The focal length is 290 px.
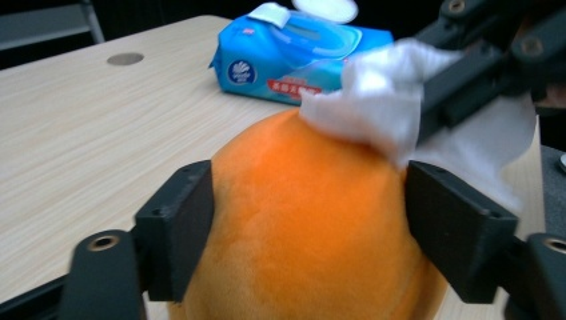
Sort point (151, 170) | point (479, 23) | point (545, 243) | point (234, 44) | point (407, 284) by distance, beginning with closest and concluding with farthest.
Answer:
point (545, 243) → point (407, 284) → point (479, 23) → point (151, 170) → point (234, 44)

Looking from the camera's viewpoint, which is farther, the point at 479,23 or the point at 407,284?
the point at 479,23

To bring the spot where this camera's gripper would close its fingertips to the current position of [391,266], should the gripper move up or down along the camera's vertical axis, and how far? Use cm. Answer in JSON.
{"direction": "down", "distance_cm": 2.2}

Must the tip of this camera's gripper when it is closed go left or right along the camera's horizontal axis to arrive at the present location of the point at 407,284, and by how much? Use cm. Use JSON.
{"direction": "right", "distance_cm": 2.6}

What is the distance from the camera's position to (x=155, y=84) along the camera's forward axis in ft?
1.184

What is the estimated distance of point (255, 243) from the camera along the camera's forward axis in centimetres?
8.1

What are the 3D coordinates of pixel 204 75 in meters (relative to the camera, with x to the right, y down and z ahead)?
(-0.104, -0.113, 0.386)

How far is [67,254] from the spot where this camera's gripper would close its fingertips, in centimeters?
17.3

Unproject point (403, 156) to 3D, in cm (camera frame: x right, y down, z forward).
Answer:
(3.6, -0.1, 8.7)

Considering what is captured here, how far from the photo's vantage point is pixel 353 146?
88 mm

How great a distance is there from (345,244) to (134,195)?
0.198m

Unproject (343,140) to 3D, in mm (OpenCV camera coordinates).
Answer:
(18, -6, 88)

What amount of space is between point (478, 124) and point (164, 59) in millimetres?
422

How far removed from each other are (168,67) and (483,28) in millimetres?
387

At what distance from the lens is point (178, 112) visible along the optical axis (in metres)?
0.316

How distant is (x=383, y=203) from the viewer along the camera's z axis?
84mm

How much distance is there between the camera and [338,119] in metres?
0.094

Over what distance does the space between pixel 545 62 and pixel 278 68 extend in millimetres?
250

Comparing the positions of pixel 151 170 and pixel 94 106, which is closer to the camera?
pixel 151 170

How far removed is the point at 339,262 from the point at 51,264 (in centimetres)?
19.3

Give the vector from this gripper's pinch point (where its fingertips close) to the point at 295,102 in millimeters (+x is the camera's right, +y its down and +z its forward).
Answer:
(5, -73, 211)

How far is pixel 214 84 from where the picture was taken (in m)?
0.367

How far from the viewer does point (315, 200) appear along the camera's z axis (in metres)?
0.082

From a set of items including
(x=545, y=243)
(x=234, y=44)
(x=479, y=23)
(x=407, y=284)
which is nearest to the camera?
(x=545, y=243)

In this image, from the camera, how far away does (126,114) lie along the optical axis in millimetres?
309

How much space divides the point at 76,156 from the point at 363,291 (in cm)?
27.4

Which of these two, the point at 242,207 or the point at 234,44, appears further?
the point at 234,44
